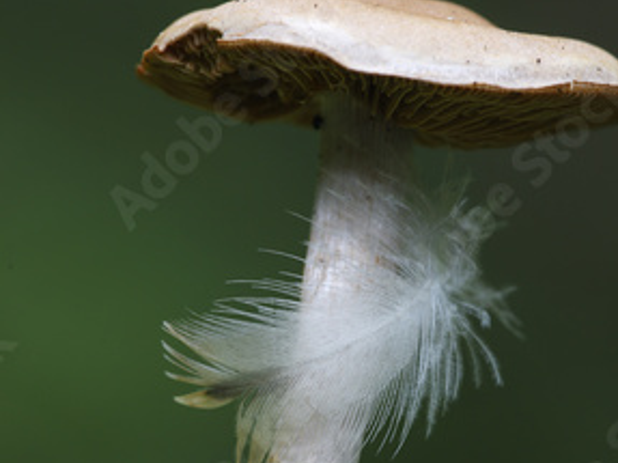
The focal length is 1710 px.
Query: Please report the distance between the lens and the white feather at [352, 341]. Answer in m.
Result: 0.229
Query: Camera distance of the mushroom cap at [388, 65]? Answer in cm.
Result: 20.5
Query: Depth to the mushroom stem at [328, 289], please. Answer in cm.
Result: 23.3
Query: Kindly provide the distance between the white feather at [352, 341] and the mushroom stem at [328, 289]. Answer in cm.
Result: 0.8
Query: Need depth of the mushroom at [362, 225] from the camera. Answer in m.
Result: 0.234
